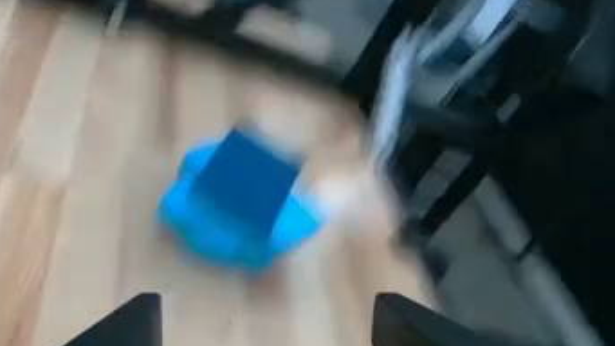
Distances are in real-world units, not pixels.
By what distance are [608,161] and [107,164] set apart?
228.1 centimetres

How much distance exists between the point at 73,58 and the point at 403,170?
0.464 meters

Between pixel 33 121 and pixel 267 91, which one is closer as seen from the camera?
pixel 33 121

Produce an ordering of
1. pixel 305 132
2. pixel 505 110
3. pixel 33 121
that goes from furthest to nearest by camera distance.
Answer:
pixel 505 110 > pixel 305 132 > pixel 33 121

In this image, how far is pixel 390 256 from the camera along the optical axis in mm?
539

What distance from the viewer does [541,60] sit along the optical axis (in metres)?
0.810

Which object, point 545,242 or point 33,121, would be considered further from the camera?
point 545,242

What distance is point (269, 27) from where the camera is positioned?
0.787 meters

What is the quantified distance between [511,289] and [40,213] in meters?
2.292

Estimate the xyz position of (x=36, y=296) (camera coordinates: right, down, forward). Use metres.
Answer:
(-0.159, 0.072, 0.321)

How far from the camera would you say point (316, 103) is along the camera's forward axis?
2.360 feet

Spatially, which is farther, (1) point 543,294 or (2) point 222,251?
(1) point 543,294

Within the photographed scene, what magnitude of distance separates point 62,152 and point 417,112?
49.0cm

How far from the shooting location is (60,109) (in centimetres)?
46.8

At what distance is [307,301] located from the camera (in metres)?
0.435

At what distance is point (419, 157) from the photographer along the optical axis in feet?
2.673

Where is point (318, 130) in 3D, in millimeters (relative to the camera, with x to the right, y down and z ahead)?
(9, -46, 665)

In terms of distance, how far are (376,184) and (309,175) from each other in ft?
0.289

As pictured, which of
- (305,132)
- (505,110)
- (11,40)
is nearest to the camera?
(11,40)

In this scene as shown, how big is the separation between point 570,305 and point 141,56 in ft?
7.109

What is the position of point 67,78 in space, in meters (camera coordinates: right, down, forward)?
(-0.216, -0.086, 0.509)

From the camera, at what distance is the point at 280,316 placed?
1.342 feet

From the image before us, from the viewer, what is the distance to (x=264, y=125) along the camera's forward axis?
613 mm
